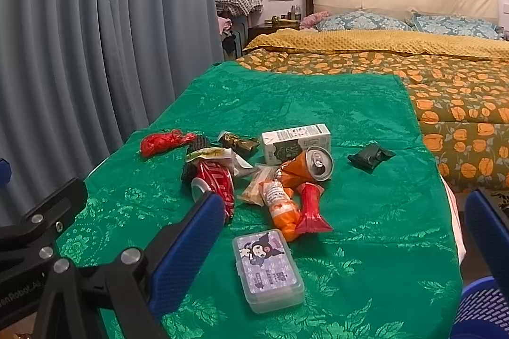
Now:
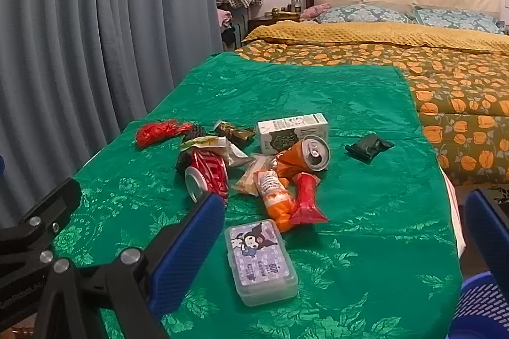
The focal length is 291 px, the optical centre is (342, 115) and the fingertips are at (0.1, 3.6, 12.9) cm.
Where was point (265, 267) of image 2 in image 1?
[273, 275]
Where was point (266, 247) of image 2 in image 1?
[273, 256]
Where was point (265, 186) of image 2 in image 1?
[271, 197]
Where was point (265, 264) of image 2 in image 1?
[272, 273]
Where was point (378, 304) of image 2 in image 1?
[382, 310]
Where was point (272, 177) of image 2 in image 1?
[277, 188]
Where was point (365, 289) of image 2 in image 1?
[369, 296]
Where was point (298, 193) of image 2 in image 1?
[303, 203]
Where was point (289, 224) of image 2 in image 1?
[295, 233]
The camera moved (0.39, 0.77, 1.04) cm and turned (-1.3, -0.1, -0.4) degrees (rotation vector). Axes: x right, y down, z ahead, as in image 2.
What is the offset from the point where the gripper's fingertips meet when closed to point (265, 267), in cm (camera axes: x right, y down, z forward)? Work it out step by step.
Match in image 1: (273, 275)
Lens distortion: too large to triangulate
Estimated depth ≈ 24.2 cm
Right of the camera ≈ -7.3 cm
Down from the camera ≈ 14.4 cm
Offset = (right, down, depth) - fingertips = (-7.3, 14.4, 24.2) - (0.1, 3.6, 12.9) = (-7.4, 10.8, 11.3) cm
Between the fingers? no
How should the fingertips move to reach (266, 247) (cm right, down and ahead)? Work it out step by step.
Match in image 1: (273, 256)
Lens distortion: too large to triangulate
Estimated depth ≈ 26.7 cm
Right of the camera ≈ -7.7 cm
Down from the camera ≈ 13.4 cm
Offset = (right, down, depth) - fingertips = (-7.7, 13.4, 26.7) - (0.1, 3.6, 12.9) = (-7.8, 9.8, 13.8) cm
Between the fingers? no
